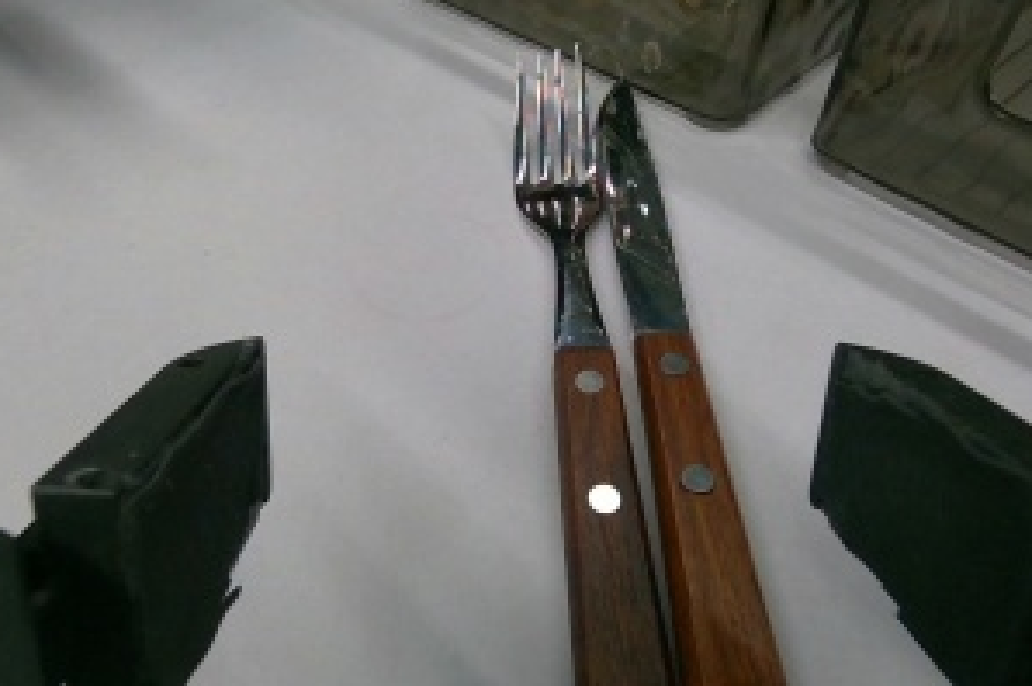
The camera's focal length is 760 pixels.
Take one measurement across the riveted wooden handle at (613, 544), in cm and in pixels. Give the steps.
Physical size: about 1.4 cm
Endpoints: (564, 549), (644, 541)
Apparent size = sqrt((644 - 564)^2 + (549 - 541)^2) = 80 px
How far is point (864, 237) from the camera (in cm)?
18.9
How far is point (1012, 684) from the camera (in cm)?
6.7
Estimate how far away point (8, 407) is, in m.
0.170
